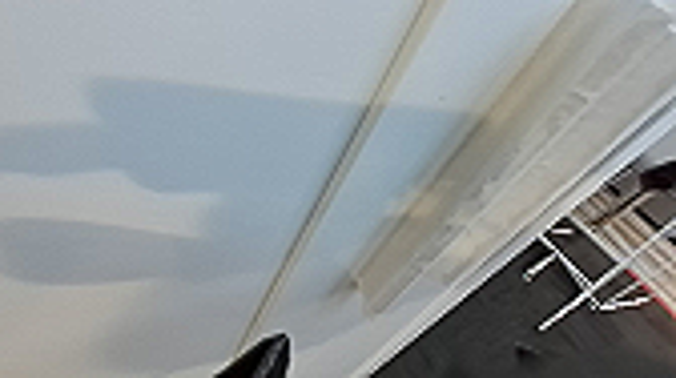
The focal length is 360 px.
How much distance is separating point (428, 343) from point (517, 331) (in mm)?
472

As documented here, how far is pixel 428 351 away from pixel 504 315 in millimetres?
486

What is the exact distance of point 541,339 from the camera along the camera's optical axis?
1.537m

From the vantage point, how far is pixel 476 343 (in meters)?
1.401

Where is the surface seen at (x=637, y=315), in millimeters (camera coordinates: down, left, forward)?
(629, -1634, 1919)

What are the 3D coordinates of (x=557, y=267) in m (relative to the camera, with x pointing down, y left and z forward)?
(0.377, -1.228, 1.967)

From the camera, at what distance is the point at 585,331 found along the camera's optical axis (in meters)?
1.673

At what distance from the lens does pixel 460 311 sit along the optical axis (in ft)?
4.891

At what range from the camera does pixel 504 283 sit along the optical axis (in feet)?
5.606

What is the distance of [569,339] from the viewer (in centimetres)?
159.2

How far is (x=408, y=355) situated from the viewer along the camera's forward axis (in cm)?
125.8

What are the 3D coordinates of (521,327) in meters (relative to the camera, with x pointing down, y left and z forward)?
(0.556, -0.808, 1.544)

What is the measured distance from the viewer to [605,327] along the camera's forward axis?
5.726 feet

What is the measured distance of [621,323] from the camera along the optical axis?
1.824 meters
